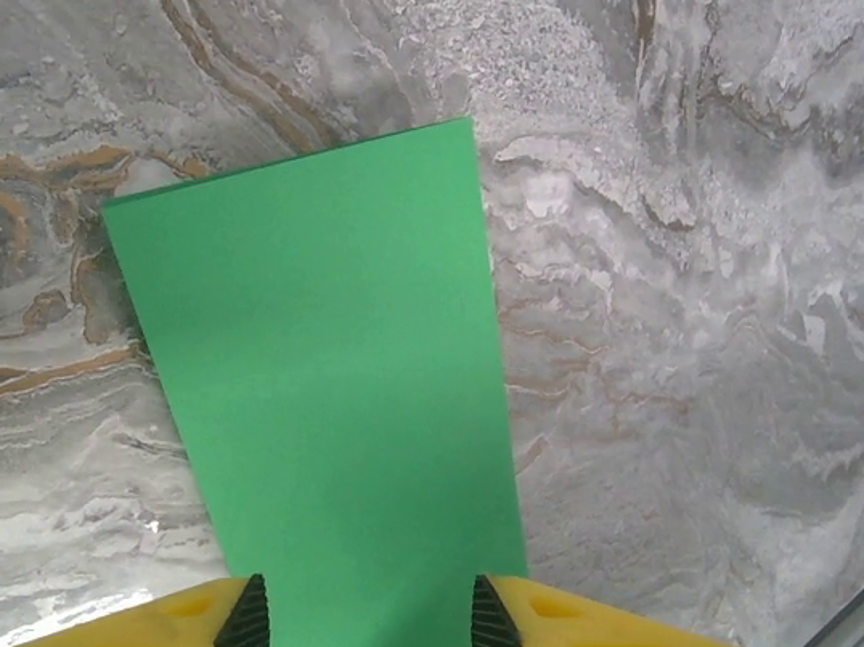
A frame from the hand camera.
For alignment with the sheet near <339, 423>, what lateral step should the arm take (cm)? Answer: 0.8 cm left
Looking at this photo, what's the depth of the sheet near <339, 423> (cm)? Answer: 16.2 cm
